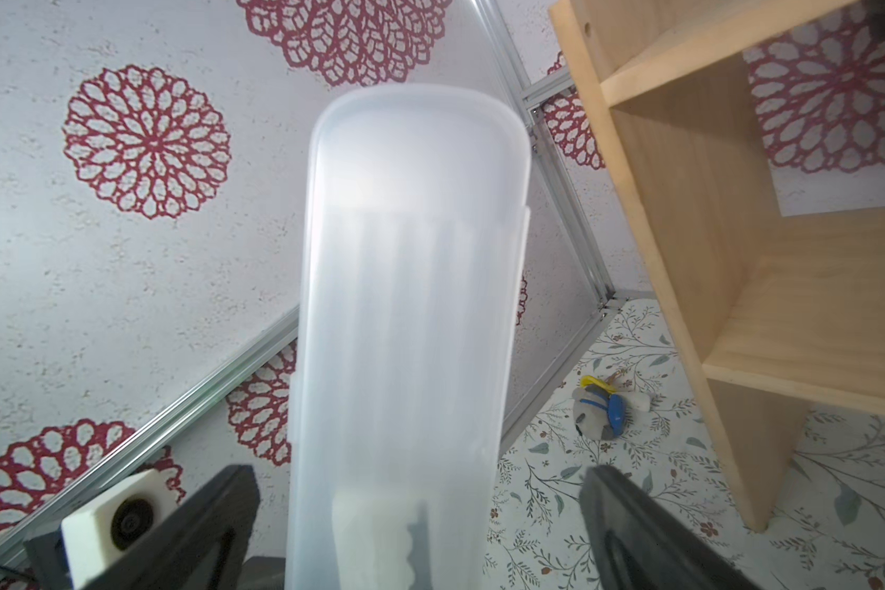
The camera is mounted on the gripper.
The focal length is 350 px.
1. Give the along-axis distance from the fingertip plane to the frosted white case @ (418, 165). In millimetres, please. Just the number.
64
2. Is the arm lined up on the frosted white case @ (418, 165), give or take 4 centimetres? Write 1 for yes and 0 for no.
0
